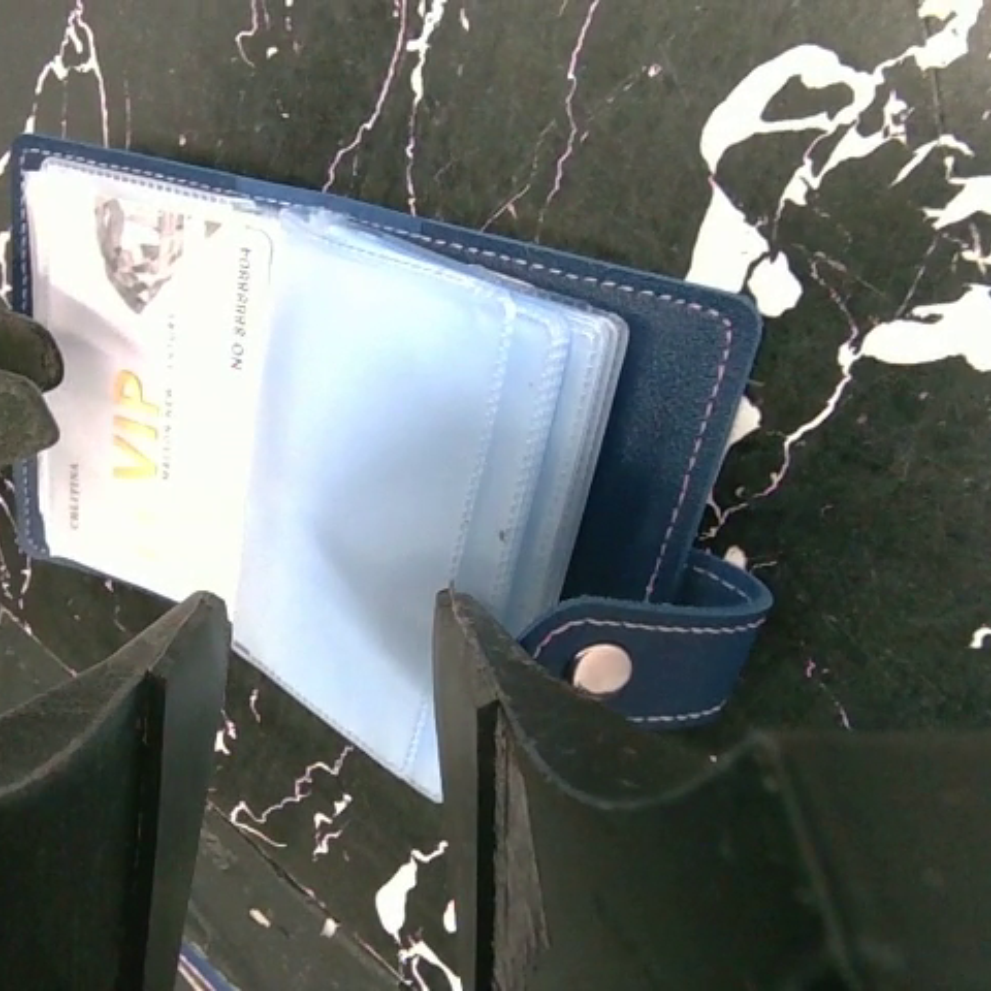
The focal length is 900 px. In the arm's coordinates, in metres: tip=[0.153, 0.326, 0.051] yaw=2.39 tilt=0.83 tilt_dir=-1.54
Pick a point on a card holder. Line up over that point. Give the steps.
Card holder: at (641, 517)
Spot straight below the gripper: (391, 573)
Error right in the picture ~ 0.040 m
Error up in the picture ~ 0.016 m
Picture right, in the arm's axes = (cos(yaw), sin(yaw)) = (cos(2.39), sin(2.39)) = (-0.731, 0.683)
Picture up, in the arm's axes = (-sin(yaw), cos(yaw)) = (-0.683, -0.731)
Move = error right * picture right + error up * picture up = 0.040 * (-0.731, 0.683) + 0.016 * (-0.683, -0.731) = (-0.040, 0.016) m
Goal = tip + move = (0.153, 0.326) + (-0.040, 0.016) = (0.113, 0.342) m
Length of the move = sqrt((-0.040)**2 + 0.016**2) = 0.043 m
Lined up already (within 0.02 m)? 0.043 >= 0.02, so no
